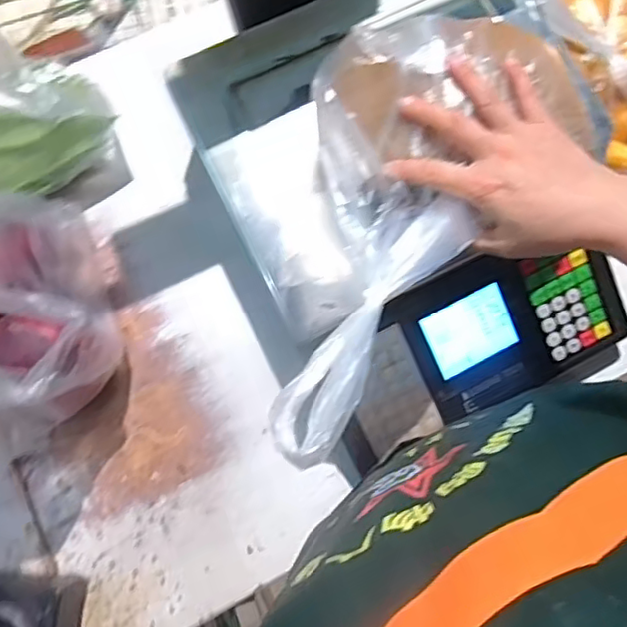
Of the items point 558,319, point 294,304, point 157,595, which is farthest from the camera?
point 157,595

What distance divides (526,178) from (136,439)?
0.482 metres

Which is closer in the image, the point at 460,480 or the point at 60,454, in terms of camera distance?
the point at 460,480

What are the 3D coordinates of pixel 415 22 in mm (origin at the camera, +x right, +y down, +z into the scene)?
(80, -226, 454)

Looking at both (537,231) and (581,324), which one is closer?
(537,231)

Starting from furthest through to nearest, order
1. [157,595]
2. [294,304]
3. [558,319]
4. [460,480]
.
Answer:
[157,595], [558,319], [294,304], [460,480]

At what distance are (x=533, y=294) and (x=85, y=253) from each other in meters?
0.482

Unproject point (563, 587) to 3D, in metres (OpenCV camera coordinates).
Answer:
(0.100, 0.108, 0.247)

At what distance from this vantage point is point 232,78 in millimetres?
566

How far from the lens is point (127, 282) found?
0.714 metres

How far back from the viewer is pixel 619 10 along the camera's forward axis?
0.623 meters

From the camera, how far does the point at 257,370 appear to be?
689mm

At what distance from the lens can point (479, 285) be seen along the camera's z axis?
565 millimetres

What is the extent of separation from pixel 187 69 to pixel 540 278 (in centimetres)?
38.4

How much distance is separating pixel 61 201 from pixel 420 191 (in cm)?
42.8

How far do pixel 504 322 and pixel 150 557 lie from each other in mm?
420

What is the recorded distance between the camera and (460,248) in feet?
1.410

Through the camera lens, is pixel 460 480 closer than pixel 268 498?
Yes

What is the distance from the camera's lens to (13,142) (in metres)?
0.642

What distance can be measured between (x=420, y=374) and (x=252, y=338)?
20.2 centimetres

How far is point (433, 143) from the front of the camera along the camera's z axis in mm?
435

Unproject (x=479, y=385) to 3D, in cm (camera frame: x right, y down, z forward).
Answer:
(16.4, 6.9, 59.9)

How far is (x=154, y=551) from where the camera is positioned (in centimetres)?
65.9
